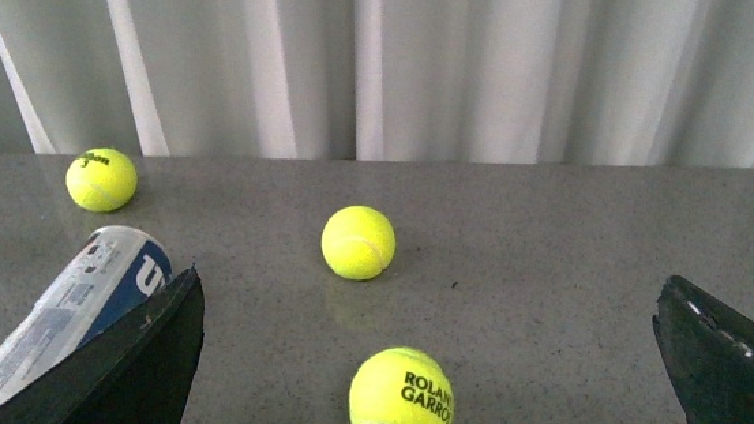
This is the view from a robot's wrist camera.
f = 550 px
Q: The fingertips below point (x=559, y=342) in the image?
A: no
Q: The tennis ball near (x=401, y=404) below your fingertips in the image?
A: yes
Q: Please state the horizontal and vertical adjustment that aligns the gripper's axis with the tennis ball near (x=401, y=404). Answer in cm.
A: 0.6 right, 22.0 down
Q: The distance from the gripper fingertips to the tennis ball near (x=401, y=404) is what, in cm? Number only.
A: 25.9
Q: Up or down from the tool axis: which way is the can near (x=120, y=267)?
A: down
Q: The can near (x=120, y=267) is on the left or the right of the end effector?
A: left
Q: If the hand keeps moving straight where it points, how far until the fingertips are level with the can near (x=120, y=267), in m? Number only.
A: 0.237
